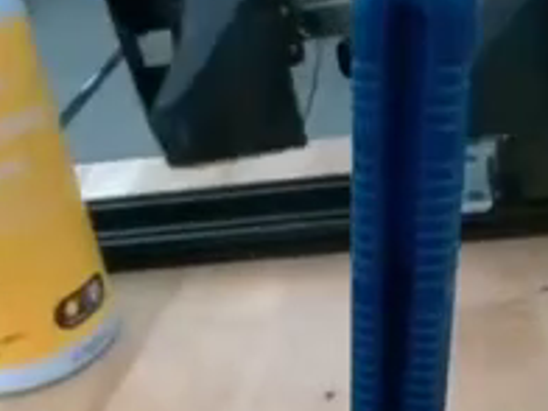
Can you tell how far the spot at pixel (496, 171) is from the camera? Round it. Spell it out.
fifty-five centimetres
Depth-wise, which is further back, the spot at pixel (74, 104) or the spot at pixel (373, 255)?
the spot at pixel (74, 104)
Which of these two is further from the camera: the spot at pixel (269, 342), the spot at pixel (152, 197)?
the spot at pixel (152, 197)
Estimate depth: the spot at pixel (96, 37). Round it. Spell it out.
four hundred thirty-seven centimetres
